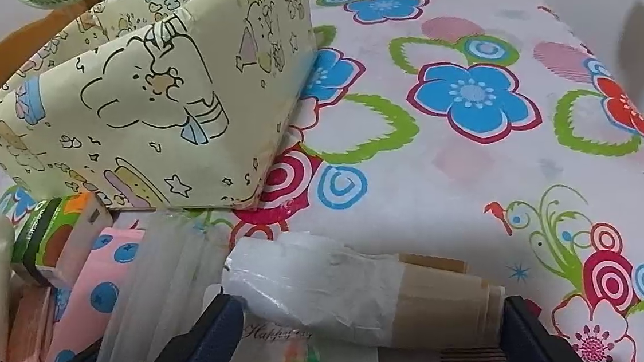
Query: How far is the roll near 365,292 from me, looking through this camera?
a) 5.3 centimeters b) 11.3 centimeters
Result: b
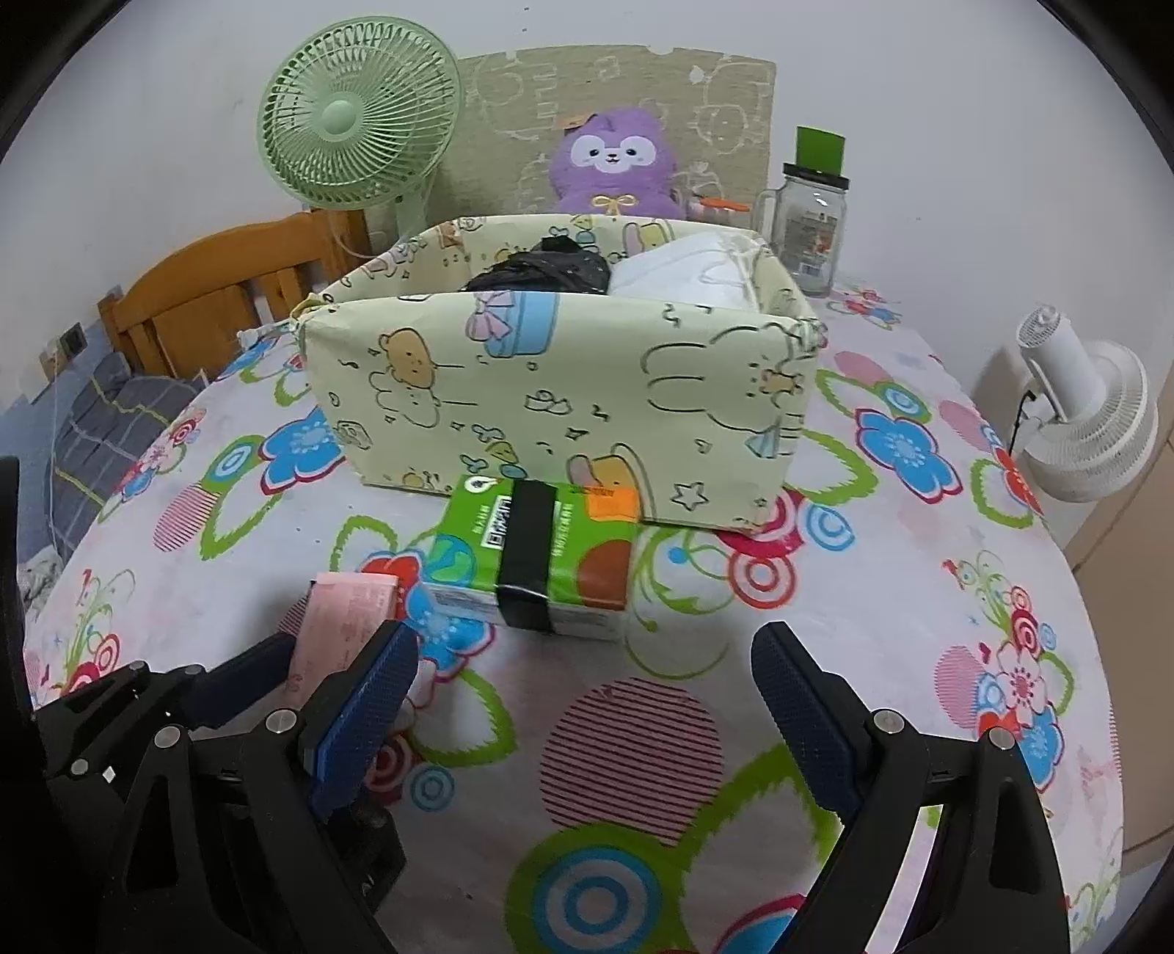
Query: How far is the tissue pack near 536,558 from me, looking through this camera?
a) 32.0 centimeters b) 15.1 centimeters
Result: b
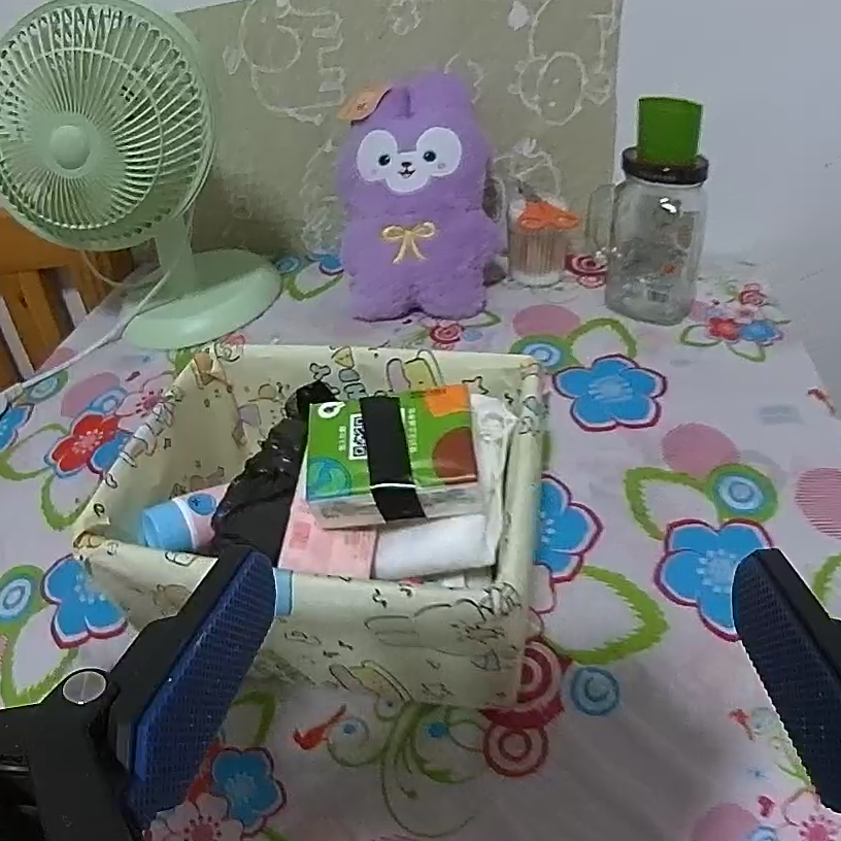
Query: How far is the plush toy near 414,213 from me, looking through this camera?
a) 73.1 centimeters b) 51.0 centimeters c) 24.8 centimeters d) 35.6 centimeters
Result: b
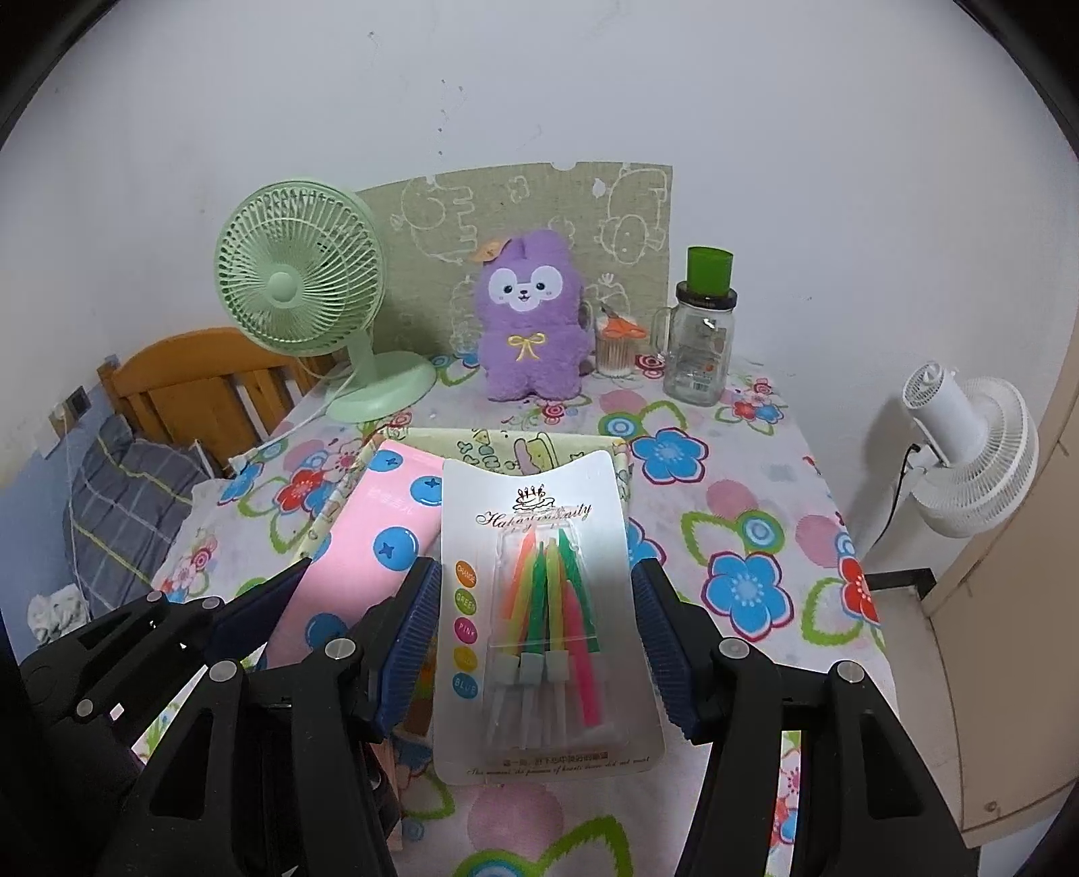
Query: How far is the carded candle pack near 547,594 from me, looking through this camera?
a) 18.4 centimeters b) 27.2 centimeters c) 12.5 centimeters d) 40.2 centimeters
Result: c
